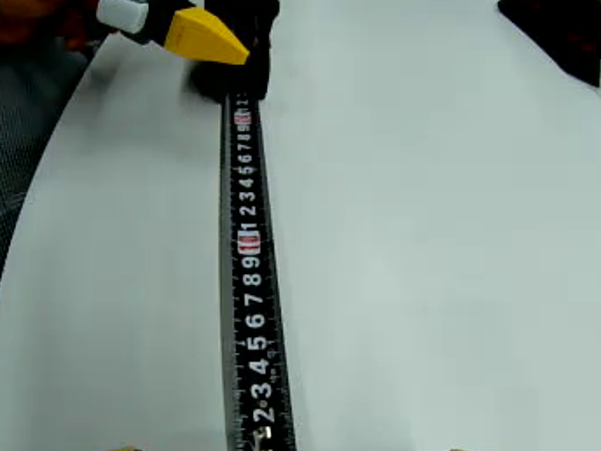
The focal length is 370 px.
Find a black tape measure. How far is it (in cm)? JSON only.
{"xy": [255, 367], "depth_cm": 14.6}
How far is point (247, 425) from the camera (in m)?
0.134
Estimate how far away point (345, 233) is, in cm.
18.9
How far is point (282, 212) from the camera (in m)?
0.194
